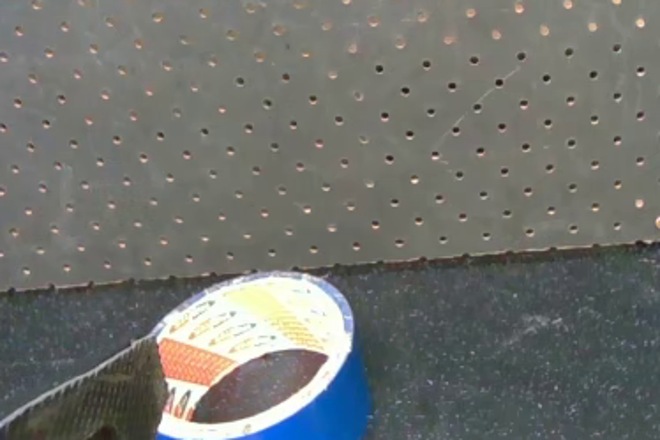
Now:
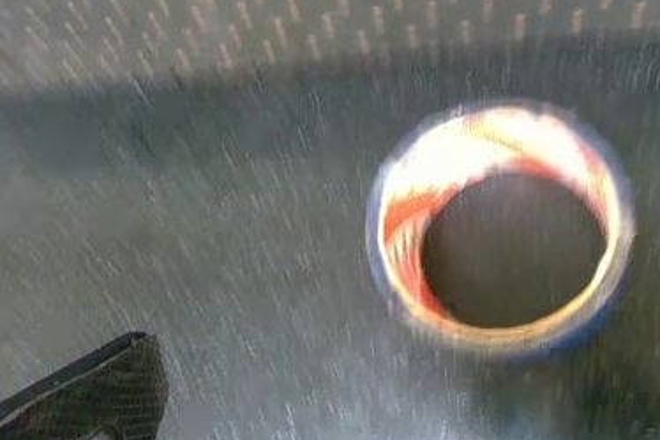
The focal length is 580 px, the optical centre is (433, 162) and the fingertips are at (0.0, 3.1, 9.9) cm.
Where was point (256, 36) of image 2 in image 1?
[101, 253]
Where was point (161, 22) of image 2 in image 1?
[20, 238]
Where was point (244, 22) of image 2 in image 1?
[94, 241]
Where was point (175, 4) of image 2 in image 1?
[40, 222]
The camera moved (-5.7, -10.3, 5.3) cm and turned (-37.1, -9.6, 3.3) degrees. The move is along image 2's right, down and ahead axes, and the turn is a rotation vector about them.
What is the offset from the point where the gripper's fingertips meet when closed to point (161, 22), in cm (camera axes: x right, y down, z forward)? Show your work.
Same point in image 1: (20, 238)
Lens distortion: small
Without the rotation = (20, 238) rotated by (37.1, 9.6, -3.3) degrees = (109, -132)
Shift in y = -132 - 22 = -154 px
Pixels from centre = -132 - 162 = -294 px
Depth = (focal length * move down - pixels from centre * move ahead) / shift = (580 * (-10.3) - (-294) * 5.3) / (-154) = (-5974 - (-1558.2)) / (-154) = -4415.8 / (-154) = 28.7 cm
Right of the camera = (x - centre x) * depth / focal length = (161 - 433) * 28.7 / 580 = -13.5 cm
Down from the camera = (y - centre y) * depth / focal length = (22 - 162) * 28.7 / 580 = -6.9 cm
Offset = (right, down, depth) - fingertips = (-13.5, -6.9, 28.7) - (0.0, 3.1, 9.9) = (-13.5, -10.0, 18.8) cm
Between the fingers? no
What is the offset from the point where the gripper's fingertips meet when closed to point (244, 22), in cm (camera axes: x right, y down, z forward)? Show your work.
Same point in image 1: (94, 241)
Lens distortion: small
Without the rotation = (94, 241) rotated by (37.1, 9.6, -3.3) degrees = (179, -135)
Shift in y = -135 - 22 = -157 px
Pixels from centre = -135 - 162 = -297 px
Depth = (focal length * move down - pixels from centre * move ahead) / shift = (580 * (-10.3) - (-297) * 5.3) / (-157) = (-5974 - (-1574.1)) / (-157) = -4399.9 / (-157) = 28.0 cm
Right of the camera = (x - centre x) * depth / focal length = (244 - 433) * 28.0 / 580 = -9.1 cm
Down from the camera = (y - centre y) * depth / focal length = (22 - 162) * 28.0 / 580 = -6.8 cm
Offset = (right, down, depth) - fingertips = (-9.1, -6.8, 28.0) - (0.0, 3.1, 9.9) = (-9.1, -9.9, 18.1) cm
Between the fingers? no
